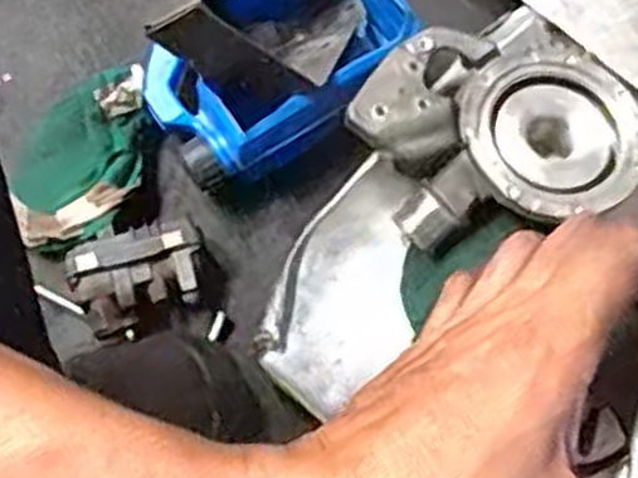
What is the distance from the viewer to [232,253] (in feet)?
2.577

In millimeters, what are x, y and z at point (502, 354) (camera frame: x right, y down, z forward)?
(50, 31, 267)

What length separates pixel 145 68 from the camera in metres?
0.759

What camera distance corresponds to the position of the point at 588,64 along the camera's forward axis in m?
0.728

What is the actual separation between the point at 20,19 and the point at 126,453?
675 mm

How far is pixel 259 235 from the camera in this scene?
2.596 ft

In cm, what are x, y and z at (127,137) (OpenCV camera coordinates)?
(-15.5, -8.2, 76.7)

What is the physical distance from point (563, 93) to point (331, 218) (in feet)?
0.648

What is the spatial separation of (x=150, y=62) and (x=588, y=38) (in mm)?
365

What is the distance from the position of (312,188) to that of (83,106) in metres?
0.196

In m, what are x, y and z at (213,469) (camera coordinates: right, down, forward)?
(-0.028, 0.061, 0.260)

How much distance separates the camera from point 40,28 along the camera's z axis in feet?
2.758

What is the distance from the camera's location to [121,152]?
2.489 feet

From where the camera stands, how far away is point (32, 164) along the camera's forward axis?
75.0cm

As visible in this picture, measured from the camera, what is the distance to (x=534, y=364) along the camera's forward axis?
0.856ft

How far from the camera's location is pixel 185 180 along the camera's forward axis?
30.82 inches

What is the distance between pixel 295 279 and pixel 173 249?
3.74 inches
